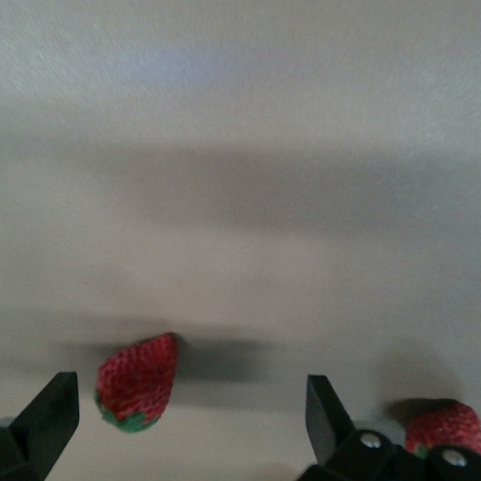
Prompt: to get to the strawberry at pixel (135, 378), which way does the gripper go and how far on each axis
A rough figure will do.
Response: 2 centimeters left, then 1 centimeter up, then 2 centimeters back.

